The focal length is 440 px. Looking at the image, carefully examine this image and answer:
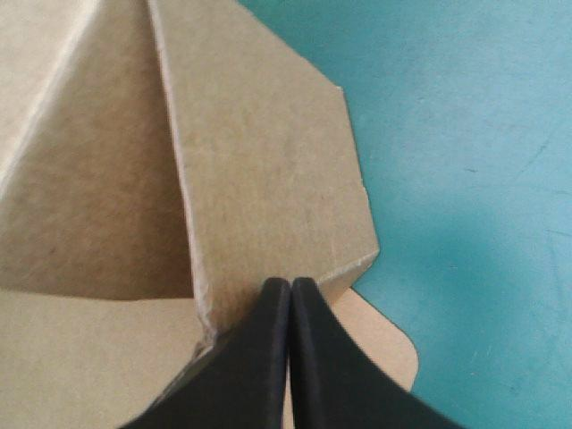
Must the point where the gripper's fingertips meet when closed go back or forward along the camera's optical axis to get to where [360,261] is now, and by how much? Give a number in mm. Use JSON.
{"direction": "forward", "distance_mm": 105}

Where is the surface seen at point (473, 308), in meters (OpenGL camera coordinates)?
(0.104, -0.064, -0.247)

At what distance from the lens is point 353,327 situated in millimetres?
269

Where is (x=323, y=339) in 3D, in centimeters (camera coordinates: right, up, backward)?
(0.8, -2.9, -8.7)

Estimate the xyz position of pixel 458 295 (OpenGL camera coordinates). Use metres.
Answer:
(0.097, -0.057, -0.249)

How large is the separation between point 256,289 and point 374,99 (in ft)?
0.571

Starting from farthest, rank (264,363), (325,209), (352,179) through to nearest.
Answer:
(352,179) > (325,209) > (264,363)

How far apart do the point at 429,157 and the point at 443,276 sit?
0.068 meters

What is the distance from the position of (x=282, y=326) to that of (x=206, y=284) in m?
0.026

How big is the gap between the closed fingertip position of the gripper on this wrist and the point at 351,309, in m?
0.157

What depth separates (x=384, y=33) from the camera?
0.871 feet

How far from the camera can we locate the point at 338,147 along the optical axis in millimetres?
236

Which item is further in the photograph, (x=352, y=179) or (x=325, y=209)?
(x=352, y=179)

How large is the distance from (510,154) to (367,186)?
79mm

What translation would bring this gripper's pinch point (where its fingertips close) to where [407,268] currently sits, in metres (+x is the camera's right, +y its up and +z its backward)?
(0.070, -0.012, -0.137)

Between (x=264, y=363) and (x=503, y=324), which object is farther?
(x=503, y=324)

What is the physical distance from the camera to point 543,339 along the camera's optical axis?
0.768ft

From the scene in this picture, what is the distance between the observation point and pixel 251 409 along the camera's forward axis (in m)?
0.063

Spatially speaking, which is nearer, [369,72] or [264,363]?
[264,363]

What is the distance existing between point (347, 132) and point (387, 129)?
0.97 inches

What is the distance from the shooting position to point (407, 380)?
258mm

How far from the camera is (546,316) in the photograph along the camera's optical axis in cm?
23.4

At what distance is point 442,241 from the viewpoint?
253 mm

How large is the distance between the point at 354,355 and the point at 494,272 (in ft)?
0.628

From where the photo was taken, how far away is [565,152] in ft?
0.766

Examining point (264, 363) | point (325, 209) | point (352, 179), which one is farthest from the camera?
point (352, 179)

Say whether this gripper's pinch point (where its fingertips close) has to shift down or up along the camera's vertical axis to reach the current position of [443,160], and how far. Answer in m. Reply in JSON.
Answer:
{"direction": "up", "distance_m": 0.051}
